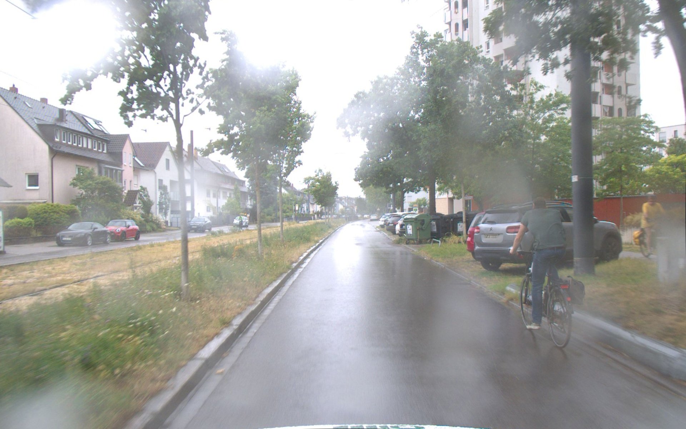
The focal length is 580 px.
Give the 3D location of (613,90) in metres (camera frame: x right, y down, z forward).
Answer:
(4.66, -2.02, 10.14)

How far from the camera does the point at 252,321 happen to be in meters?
7.99

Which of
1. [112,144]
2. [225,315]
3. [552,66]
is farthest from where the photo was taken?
[112,144]

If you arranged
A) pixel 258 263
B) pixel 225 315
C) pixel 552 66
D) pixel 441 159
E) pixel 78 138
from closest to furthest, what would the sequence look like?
pixel 225 315, pixel 552 66, pixel 258 263, pixel 441 159, pixel 78 138

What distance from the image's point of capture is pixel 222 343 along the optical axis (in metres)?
6.61

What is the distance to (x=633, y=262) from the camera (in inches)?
529

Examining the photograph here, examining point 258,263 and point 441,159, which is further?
point 441,159

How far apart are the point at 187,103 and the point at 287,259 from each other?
830 cm

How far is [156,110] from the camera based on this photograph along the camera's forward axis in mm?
8134

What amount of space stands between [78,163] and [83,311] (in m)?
49.2

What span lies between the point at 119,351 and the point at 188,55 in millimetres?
4973

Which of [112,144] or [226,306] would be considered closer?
[226,306]

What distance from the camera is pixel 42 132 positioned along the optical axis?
4804 cm

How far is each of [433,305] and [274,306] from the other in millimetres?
2670

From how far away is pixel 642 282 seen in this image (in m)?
9.30

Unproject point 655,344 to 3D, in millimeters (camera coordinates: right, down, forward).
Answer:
(3151, 1310, 5930)

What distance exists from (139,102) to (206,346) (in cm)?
378

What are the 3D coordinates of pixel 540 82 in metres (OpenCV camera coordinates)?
(11.09, -7.10, 33.42)

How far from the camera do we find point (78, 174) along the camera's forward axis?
52.4 meters

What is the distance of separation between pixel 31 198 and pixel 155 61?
1749 inches

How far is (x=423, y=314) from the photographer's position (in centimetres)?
865

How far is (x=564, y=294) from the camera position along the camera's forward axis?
6616 mm

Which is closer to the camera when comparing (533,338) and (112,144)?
(533,338)
